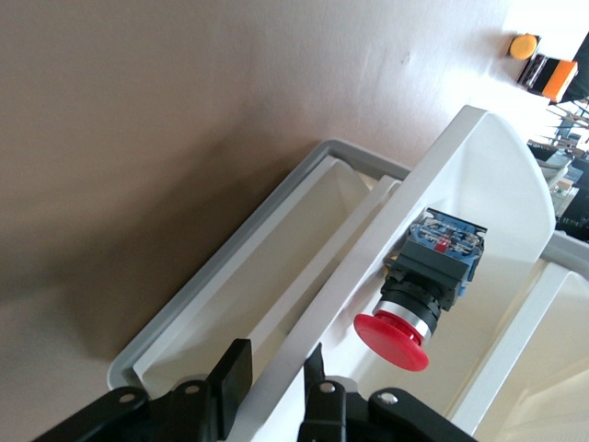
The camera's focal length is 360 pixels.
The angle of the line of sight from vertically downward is 59°.
